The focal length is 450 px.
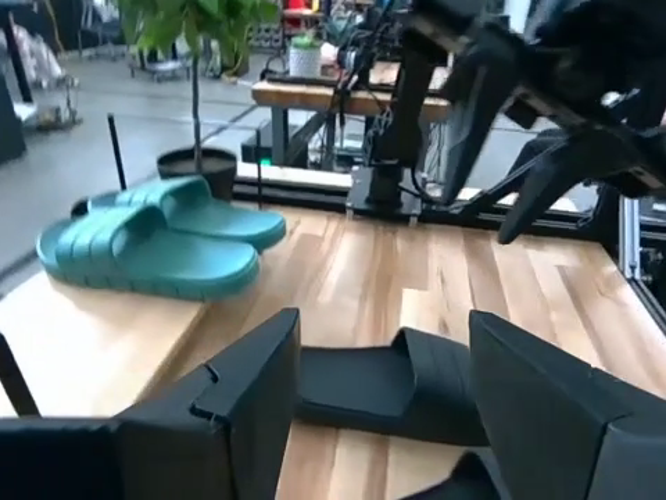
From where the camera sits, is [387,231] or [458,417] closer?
[458,417]

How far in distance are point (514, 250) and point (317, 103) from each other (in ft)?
4.578

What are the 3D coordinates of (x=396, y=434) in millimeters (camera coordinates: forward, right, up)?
(397, 57, -164)

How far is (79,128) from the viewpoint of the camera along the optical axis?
448.9cm

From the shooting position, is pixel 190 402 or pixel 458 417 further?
pixel 458 417

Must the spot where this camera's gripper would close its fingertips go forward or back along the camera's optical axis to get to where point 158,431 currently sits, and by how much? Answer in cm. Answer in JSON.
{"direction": "back", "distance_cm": 6.4}

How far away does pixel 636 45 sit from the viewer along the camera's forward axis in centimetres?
20.3

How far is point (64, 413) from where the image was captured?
366 mm

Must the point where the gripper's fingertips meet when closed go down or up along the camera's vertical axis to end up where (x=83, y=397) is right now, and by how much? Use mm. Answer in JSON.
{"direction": "down", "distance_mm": 104}

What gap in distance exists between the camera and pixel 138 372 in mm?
407

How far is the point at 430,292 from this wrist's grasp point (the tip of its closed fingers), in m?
0.517

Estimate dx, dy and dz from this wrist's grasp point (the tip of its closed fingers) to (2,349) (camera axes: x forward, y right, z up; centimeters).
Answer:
(12.7, -18.5, -3.1)

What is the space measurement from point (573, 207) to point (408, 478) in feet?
2.255

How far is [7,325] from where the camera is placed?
0.455 m

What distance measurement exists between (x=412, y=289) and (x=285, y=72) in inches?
70.48

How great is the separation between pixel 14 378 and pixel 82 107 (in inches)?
220.08

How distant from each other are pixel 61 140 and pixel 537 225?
4.479m

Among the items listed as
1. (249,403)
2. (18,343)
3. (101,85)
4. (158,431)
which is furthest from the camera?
(101,85)

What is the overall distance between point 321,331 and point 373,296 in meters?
0.099

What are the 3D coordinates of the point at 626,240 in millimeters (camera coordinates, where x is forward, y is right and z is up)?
(684, 462, 14)

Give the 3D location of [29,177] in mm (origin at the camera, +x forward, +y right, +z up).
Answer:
(3396, -2244, 540)

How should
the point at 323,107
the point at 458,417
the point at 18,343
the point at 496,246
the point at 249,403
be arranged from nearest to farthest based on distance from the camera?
the point at 249,403
the point at 458,417
the point at 18,343
the point at 496,246
the point at 323,107

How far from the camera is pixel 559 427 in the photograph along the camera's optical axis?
0.063 meters

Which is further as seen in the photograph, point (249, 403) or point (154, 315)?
point (154, 315)

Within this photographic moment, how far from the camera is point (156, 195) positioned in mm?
573

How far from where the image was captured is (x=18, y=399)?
249mm

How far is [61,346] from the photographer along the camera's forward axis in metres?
0.431
